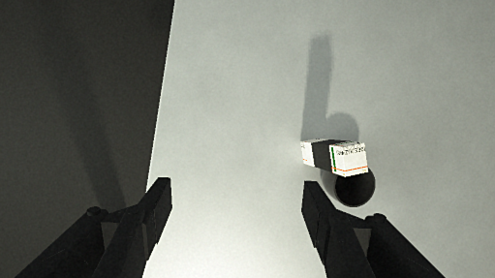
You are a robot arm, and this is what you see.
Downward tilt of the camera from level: 80 degrees
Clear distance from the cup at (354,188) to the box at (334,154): 0.5 cm
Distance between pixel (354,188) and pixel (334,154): 11.0 cm
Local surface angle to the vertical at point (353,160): 90 degrees
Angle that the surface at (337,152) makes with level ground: 89 degrees
